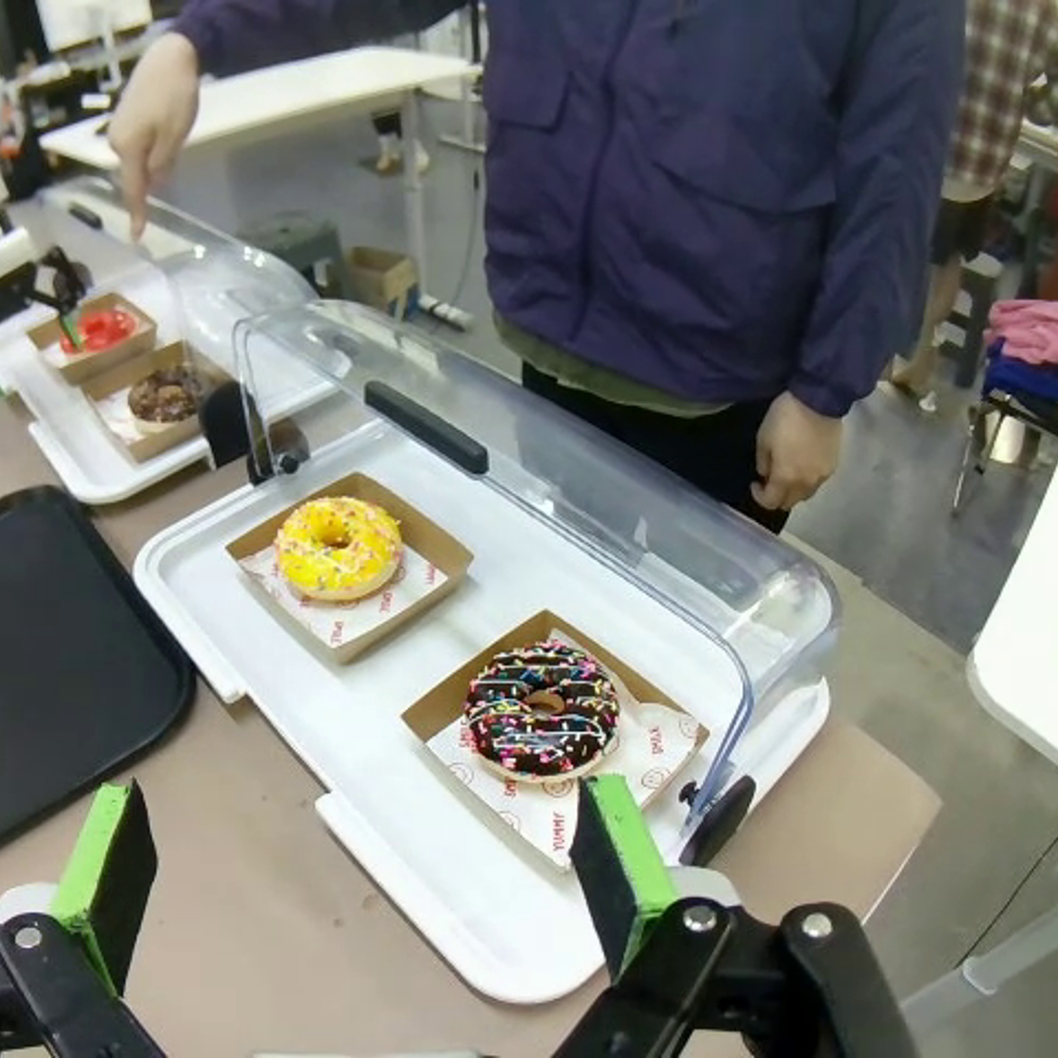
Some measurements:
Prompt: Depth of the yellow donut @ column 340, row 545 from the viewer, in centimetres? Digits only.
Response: 60.0

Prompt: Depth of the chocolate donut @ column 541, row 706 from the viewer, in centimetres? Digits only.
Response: 46.6

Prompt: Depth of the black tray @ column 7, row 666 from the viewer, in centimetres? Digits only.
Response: 56.4

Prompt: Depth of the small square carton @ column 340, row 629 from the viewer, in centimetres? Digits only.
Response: 55.8

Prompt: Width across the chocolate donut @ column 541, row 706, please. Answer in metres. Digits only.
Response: 0.090

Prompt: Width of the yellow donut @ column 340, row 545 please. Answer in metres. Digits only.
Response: 0.091

